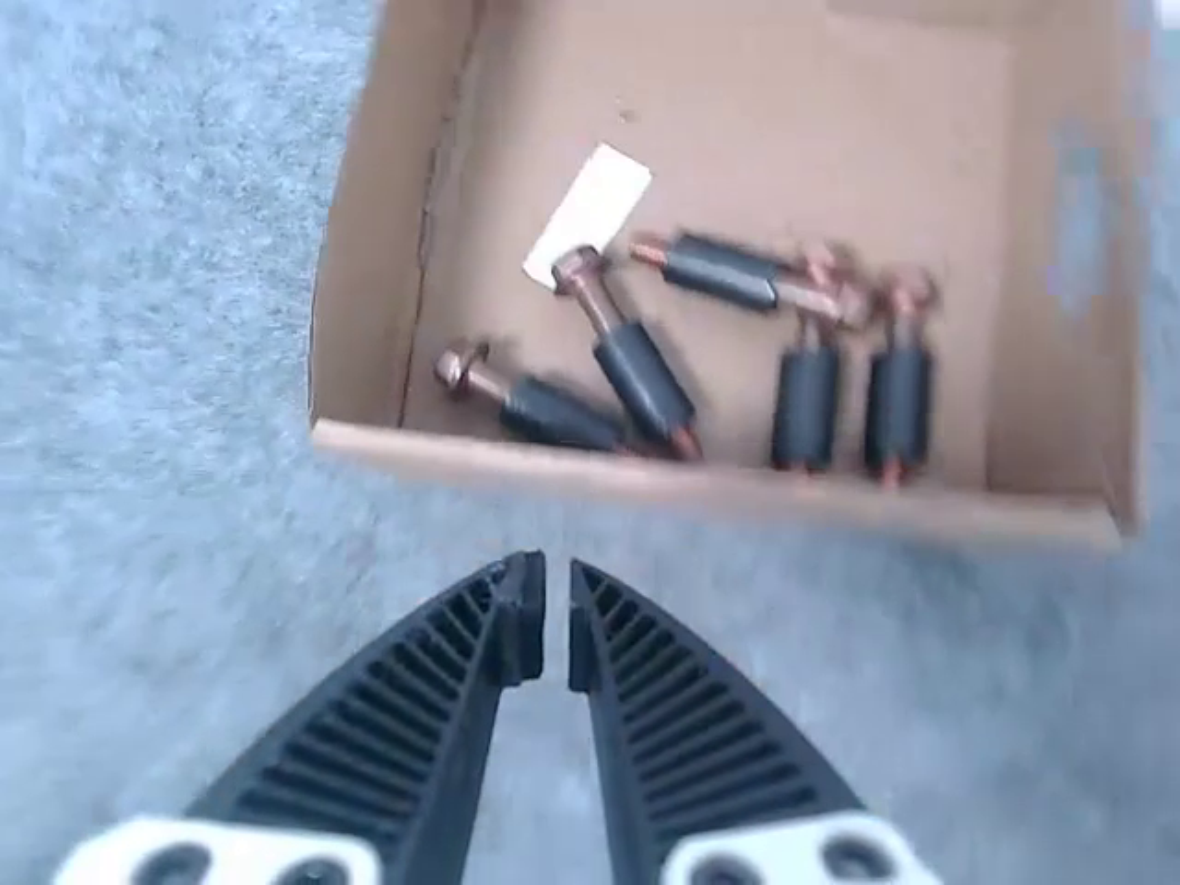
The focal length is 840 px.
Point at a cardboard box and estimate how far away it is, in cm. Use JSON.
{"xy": [961, 137], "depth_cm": 26.8}
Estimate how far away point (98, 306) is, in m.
0.260
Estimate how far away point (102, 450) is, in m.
0.253
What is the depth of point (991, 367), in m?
0.257
